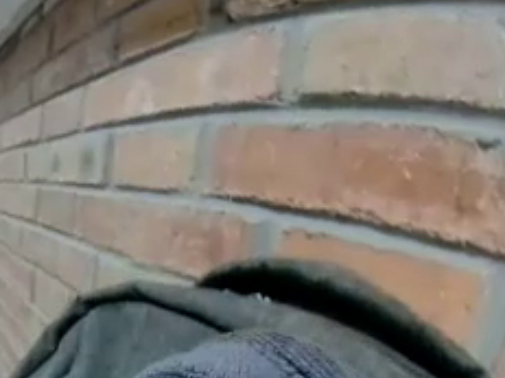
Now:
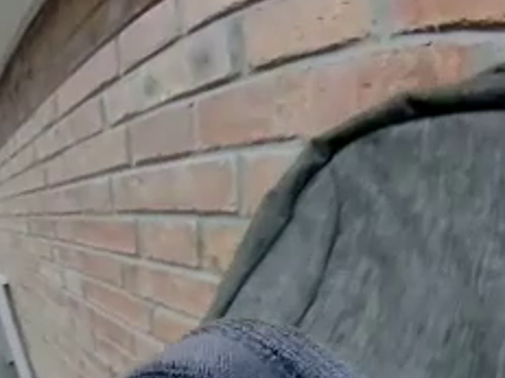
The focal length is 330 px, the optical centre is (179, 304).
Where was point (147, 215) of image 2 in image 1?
[41, 270]
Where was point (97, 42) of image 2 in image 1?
[32, 100]
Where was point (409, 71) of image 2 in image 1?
[204, 233]
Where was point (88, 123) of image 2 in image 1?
[15, 168]
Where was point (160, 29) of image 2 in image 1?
[68, 116]
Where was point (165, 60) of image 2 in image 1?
[66, 145]
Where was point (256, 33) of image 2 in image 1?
[120, 155]
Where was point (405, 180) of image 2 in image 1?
[110, 354]
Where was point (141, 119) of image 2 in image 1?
[46, 187]
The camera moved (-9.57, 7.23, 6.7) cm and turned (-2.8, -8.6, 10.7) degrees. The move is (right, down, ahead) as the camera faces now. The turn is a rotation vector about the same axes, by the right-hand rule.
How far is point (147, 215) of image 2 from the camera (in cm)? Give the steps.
Match in image 1: (41, 270)
Lens distortion: too large to triangulate
Depth ≈ 40.4 cm
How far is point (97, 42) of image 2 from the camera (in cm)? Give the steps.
Match in image 1: (32, 100)
Lens distortion: too large to triangulate
Depth ≈ 37.7 cm
